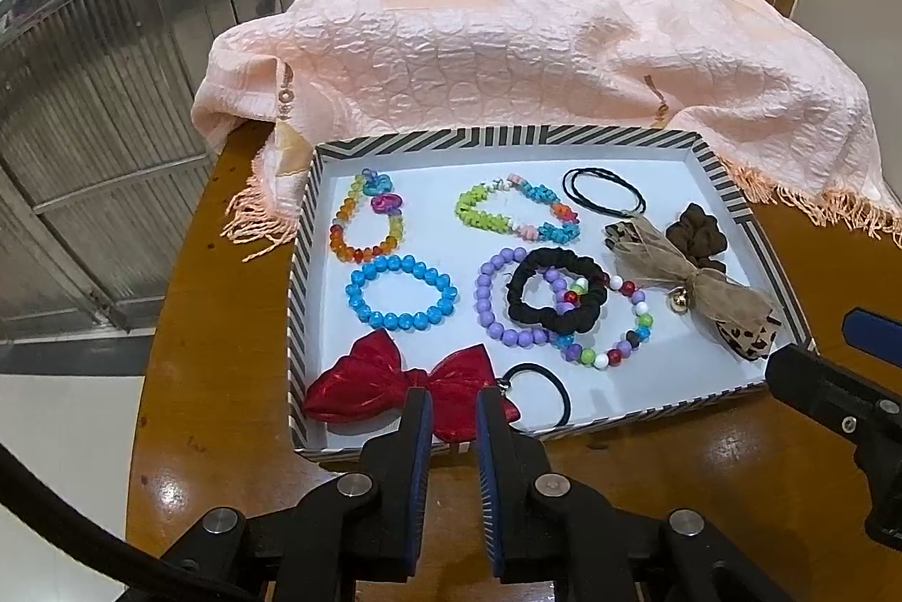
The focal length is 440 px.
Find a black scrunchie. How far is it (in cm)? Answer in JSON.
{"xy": [580, 320], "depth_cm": 24.3}
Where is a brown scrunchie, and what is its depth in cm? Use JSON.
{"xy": [694, 233], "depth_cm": 28.8}
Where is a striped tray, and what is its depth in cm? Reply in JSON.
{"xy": [682, 371], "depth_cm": 25.1}
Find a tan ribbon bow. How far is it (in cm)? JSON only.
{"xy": [647, 256], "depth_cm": 27.0}
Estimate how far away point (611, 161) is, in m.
0.350
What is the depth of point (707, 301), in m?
0.249
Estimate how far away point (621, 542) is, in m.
0.061
